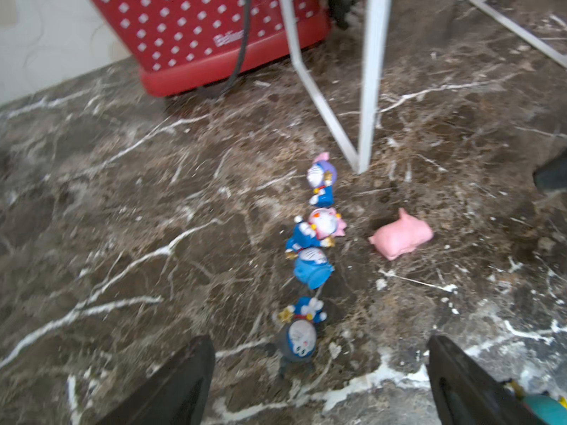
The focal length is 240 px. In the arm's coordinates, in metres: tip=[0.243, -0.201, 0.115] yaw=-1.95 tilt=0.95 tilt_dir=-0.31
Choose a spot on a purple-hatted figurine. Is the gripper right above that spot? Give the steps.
Purple-hatted figurine: at (323, 174)
Spot straight below the gripper: (332, 345)
Error right in the image: about -0.003 m
Error up in the image: about 0.135 m
Image right, in the arm's axes = (cos(yaw), sin(yaw)) = (cos(-1.95), sin(-1.95)) = (-0.370, -0.929)
Image up, in the arm's axes = (-sin(yaw), cos(yaw)) = (0.929, -0.370)
Move = error right * image right + error up * image up = -0.003 * (-0.370, -0.929) + 0.135 * (0.929, -0.370) = (0.127, -0.047) m
New position = tip + move = (0.243, -0.201) + (0.127, -0.047) = (0.370, -0.248) m
Length of the move = sqrt(0.127^2 + (-0.047)^2) = 0.135 m
Lined up (within 0.02 m)? 0.135 >= 0.02, so no
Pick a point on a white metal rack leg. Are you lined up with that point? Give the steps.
White metal rack leg: at (379, 22)
Spot straight below the gripper: (332, 345)
Error right in the image: about 0.039 m
Error up in the image: about 0.151 m
Image right, in the arm's axes = (cos(yaw), sin(yaw)) = (cos(-1.95), sin(-1.95)) = (-0.370, -0.929)
Image up, in the arm's axes = (-sin(yaw), cos(yaw)) = (0.929, -0.370)
Move = error right * image right + error up * image up = 0.039 * (-0.370, -0.929) + 0.151 * (0.929, -0.370) = (0.126, -0.092) m
New position = tip + move = (0.243, -0.201) + (0.126, -0.092) = (0.369, -0.293) m
Length of the move = sqrt(0.126^2 + (-0.092)^2) = 0.156 m
Lined up (within 0.02 m)? 0.156 >= 0.02, so no
